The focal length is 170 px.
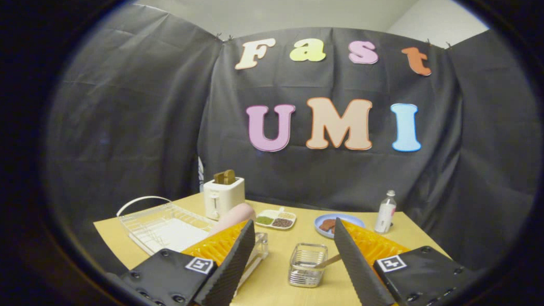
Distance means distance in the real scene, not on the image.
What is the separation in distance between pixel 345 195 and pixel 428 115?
0.71 metres

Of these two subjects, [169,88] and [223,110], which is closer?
[169,88]

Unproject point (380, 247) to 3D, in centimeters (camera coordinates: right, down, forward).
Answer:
(6.5, 6.8, 7.3)

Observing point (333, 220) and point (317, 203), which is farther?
point (317, 203)

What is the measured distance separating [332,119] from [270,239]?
0.72 m

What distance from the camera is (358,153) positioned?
80.0 cm

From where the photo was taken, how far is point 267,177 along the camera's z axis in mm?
996

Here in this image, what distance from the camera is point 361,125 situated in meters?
0.79

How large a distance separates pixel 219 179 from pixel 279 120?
0.51 m

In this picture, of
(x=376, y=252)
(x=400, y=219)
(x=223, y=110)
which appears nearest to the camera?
(x=376, y=252)

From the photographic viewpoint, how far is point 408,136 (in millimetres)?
671

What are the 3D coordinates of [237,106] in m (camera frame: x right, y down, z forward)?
(-0.228, -0.340, 1.041)

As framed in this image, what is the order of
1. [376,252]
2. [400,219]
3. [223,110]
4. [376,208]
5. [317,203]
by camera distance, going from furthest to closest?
[223,110] → [317,203] → [376,208] → [400,219] → [376,252]

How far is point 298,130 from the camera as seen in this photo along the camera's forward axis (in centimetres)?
92.3

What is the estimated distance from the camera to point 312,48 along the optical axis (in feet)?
2.89

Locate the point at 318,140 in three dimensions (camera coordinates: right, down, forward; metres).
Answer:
(0.246, -0.078, 0.882)

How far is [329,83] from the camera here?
0.85 metres

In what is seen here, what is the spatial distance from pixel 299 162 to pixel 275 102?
431 mm

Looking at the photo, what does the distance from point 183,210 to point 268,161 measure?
1.894 feet

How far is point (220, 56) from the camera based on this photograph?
104.9 centimetres

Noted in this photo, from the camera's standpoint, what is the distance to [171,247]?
1.221 feet

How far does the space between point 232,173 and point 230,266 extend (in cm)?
68.4

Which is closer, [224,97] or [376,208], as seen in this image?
[376,208]
